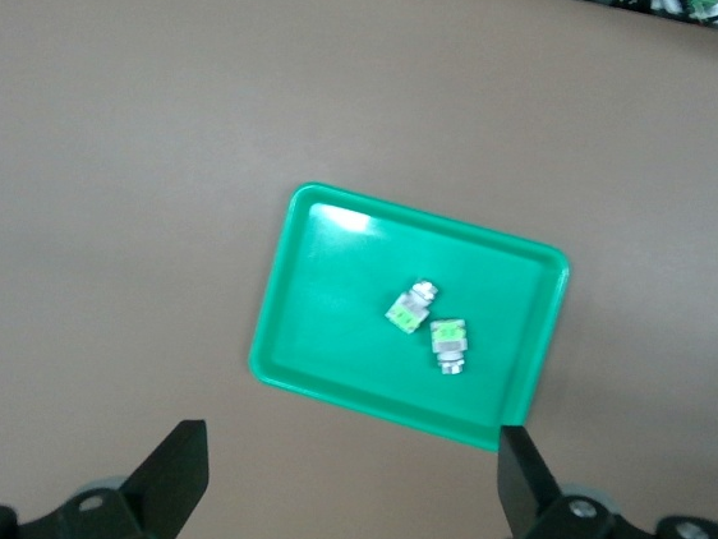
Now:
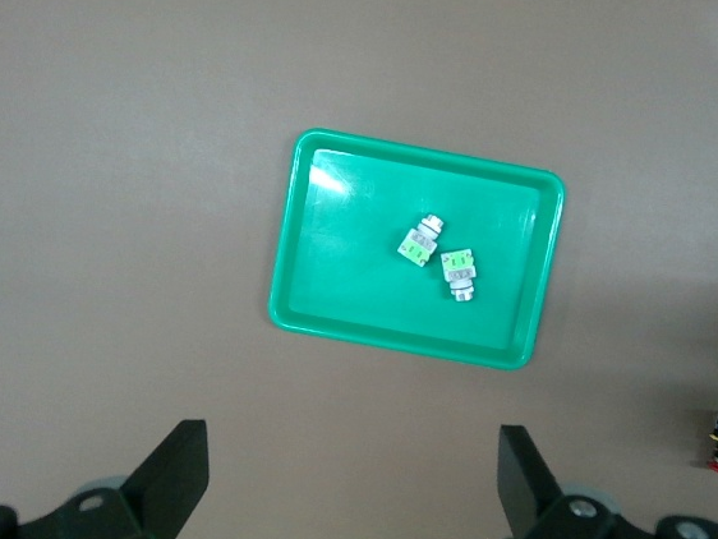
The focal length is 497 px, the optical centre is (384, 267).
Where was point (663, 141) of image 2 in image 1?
[681, 224]
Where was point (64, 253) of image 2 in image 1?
[55, 283]
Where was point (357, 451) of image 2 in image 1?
[327, 517]
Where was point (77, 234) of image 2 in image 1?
[69, 265]
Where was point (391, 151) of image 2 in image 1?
[389, 211]
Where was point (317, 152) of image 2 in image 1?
[314, 206]
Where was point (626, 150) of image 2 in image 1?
[640, 230]
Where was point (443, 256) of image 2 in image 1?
[433, 325]
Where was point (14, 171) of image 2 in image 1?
[16, 198]
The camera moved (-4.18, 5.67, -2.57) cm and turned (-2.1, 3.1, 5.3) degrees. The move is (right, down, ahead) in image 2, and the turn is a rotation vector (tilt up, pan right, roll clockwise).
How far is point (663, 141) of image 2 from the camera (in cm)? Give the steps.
In image 1: (681, 224)
Lens distortion: small
Without the rotation = (681, 224) rotated by (2.1, -3.1, -5.3) degrees = (641, 182)
Disparity in y = 182 - 141 = 41 px
Pixels from centre = 182 - 267 = -85 px
Depth = (focal length · move down - pixels from centre · move ahead) / disparity = (497 · 5.67 - (-85) · (-2.57)) / 41 = (2817.99 - 218.45) / 41 = 2599.54 / 41 = 63.4 cm
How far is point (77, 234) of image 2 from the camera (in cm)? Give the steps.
In image 1: (69, 265)
Lens distortion: small
Without the rotation = (69, 265) rotated by (2.1, -3.1, -5.3) degrees = (30, 278)
Disparity in x = 30 - 77 = -47 px
Pixels from centre = 30 - 384 = -354 px
Depth = (focal length · move right - pixels from centre · move ahead) / disparity = (497 · (-4.18) - (-354) · (-2.57)) / (-47) = (-2077.46 - 909.78) / (-47) = -2987.24 / (-47) = 63.6 cm
